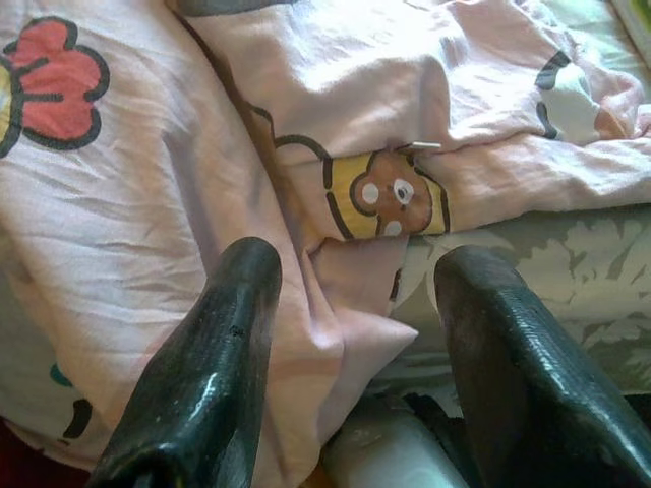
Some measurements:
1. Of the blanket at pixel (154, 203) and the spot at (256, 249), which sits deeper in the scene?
the blanket at pixel (154, 203)
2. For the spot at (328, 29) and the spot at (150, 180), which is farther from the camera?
the spot at (328, 29)
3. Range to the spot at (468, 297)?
0.082 m
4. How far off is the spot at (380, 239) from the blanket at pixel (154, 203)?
0.114 m
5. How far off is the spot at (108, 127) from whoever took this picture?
0.170 m
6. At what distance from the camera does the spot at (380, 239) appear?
0.222 m
